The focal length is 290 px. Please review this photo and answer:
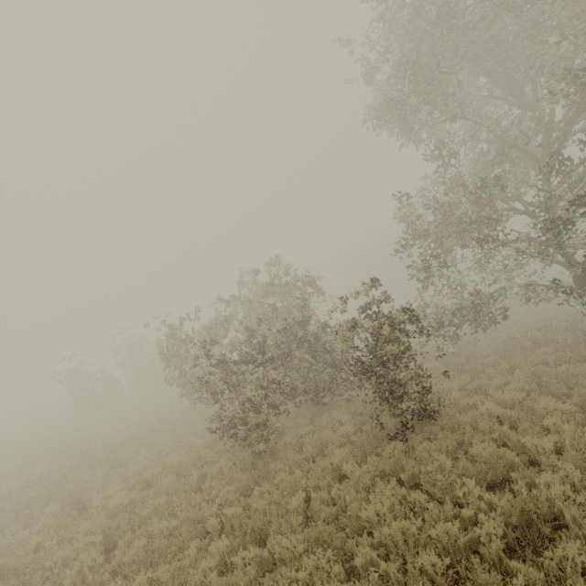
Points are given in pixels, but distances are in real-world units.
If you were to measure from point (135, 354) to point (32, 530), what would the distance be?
74.7ft

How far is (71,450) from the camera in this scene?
15.3 m

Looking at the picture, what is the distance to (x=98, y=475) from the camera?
10.2m

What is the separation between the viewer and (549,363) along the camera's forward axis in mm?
10242

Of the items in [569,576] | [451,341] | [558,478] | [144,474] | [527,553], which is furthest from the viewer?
[451,341]

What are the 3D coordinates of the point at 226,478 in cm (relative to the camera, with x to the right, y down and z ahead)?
(-182, 508, 802)

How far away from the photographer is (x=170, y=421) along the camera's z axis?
653 inches

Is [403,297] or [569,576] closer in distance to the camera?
[569,576]

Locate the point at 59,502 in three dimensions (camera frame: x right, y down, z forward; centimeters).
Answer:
(-727, 650, 910)

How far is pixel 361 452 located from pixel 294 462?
1.83 m

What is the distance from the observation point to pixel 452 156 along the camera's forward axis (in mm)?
11883

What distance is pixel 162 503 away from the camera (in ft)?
24.2

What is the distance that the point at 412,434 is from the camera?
7898mm

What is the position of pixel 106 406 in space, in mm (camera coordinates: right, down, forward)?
(-17240, 10547, 27109)

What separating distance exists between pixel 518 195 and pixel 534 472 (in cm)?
1135

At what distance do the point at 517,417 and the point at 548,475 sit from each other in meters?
2.82

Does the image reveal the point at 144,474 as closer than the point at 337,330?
No

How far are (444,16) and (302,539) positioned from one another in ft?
50.2

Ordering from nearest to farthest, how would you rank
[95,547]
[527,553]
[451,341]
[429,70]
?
[527,553], [95,547], [429,70], [451,341]

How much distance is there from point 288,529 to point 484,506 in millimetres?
3514

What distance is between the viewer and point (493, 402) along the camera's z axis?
8430 millimetres

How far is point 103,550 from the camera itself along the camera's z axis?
276 inches

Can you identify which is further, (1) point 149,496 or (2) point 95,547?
(1) point 149,496
